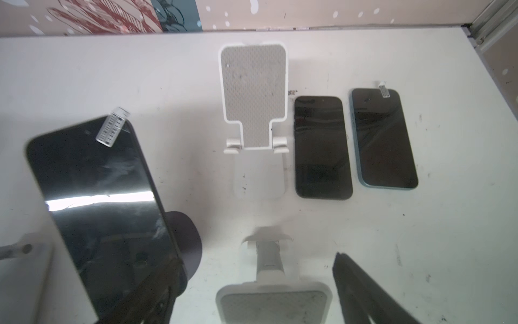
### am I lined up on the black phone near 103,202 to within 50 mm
No.

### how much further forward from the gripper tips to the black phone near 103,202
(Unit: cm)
4.9 cm forward.

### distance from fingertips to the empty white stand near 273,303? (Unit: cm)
That's about 3.0 cm.

